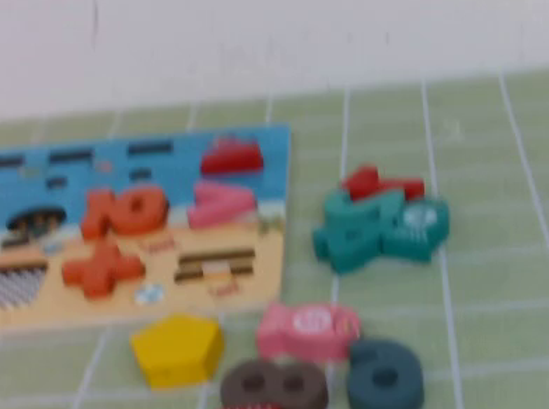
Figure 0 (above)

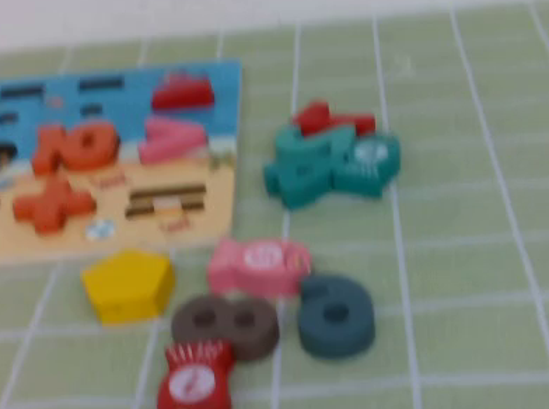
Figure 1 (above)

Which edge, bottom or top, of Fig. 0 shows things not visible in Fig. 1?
top
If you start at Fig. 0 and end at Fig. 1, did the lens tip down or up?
down
